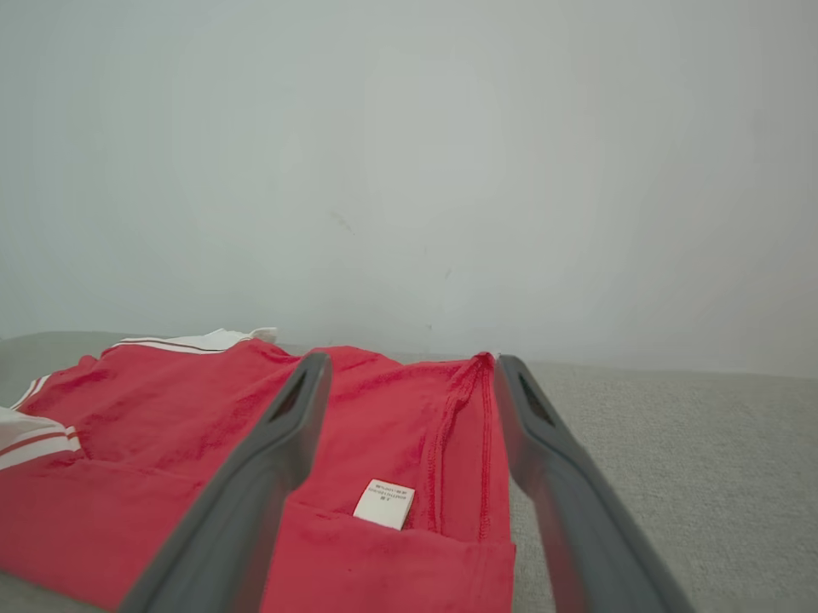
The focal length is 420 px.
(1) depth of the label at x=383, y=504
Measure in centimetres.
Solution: 22.7 centimetres
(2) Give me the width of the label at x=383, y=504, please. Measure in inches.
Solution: 1.1 inches
